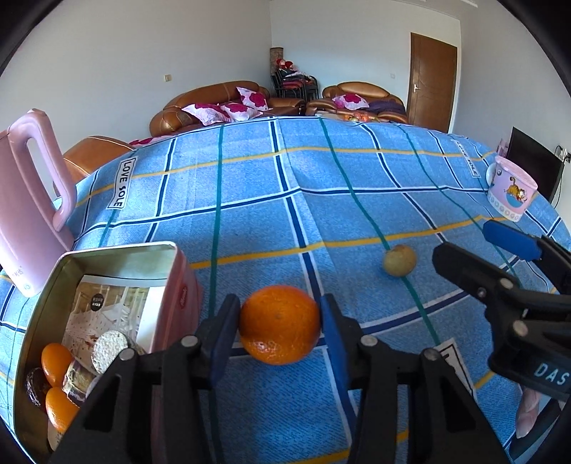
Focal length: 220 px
[request] Give the pixel coordinates of an orange.
[reply] (279, 324)
[request] In terms of distance from the camera, by what margin does the surface at (230, 72) exceed the surface at (359, 267)?
[reply] 2.3 meters
